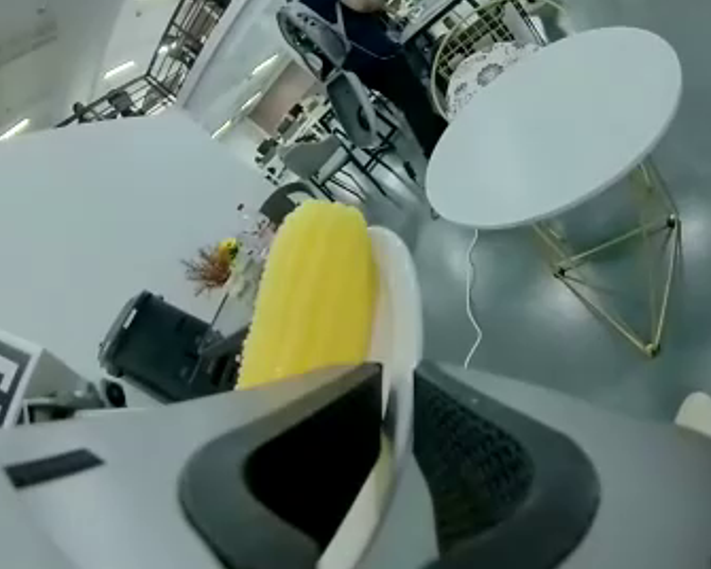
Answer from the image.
the spot at pixel (226,345) z-depth (metres) = 1.30
the spot at pixel (251,96) distance from lens (metres) = 5.04
line length the spot at pixel (226,345) to the spot at pixel (168,243) (metres) = 1.82
viewer distance to the spot at pixel (680,202) (metres) = 0.66
the spot at pixel (168,243) or the spot at pixel (538,294) in front = spot at pixel (538,294)
